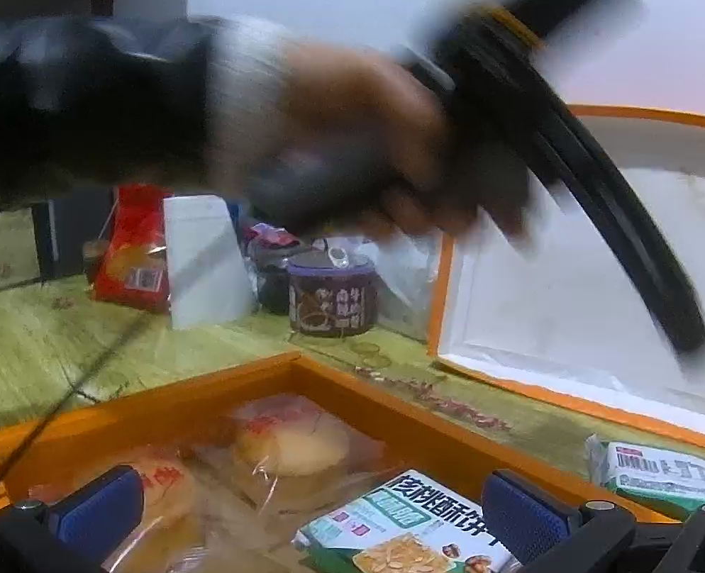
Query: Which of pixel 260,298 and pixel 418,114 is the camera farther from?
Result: Pixel 260,298
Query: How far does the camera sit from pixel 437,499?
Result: 250 millimeters
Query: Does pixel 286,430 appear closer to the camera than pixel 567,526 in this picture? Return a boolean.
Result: False
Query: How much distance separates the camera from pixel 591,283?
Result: 463 millimeters
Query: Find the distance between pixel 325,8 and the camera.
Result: 728 millimeters
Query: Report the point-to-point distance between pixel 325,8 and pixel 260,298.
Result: 450 millimeters
